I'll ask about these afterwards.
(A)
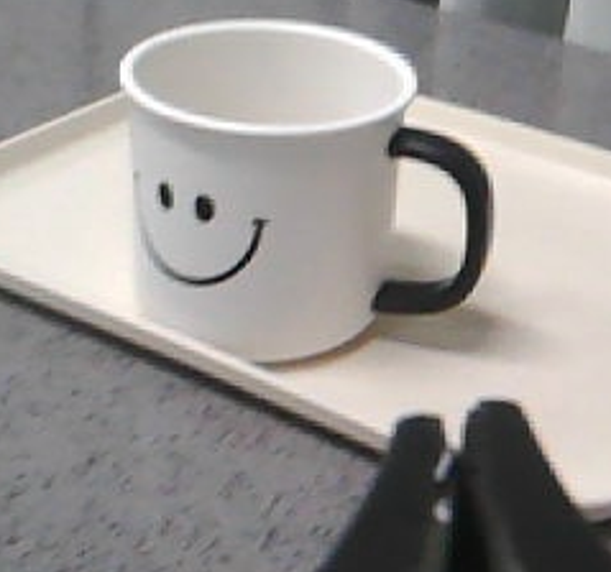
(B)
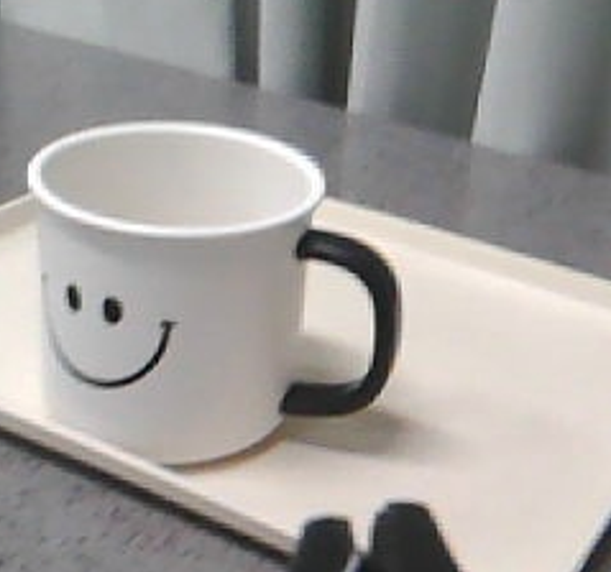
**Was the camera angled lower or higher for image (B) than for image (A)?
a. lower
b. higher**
b.

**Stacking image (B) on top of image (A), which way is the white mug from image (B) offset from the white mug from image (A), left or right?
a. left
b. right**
a.

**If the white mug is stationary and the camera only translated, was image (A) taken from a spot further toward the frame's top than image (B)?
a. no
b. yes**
a.

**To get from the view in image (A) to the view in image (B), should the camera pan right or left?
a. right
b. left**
a.

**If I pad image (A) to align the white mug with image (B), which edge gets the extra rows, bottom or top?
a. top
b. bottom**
a.

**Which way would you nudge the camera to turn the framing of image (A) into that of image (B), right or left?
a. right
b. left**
a.

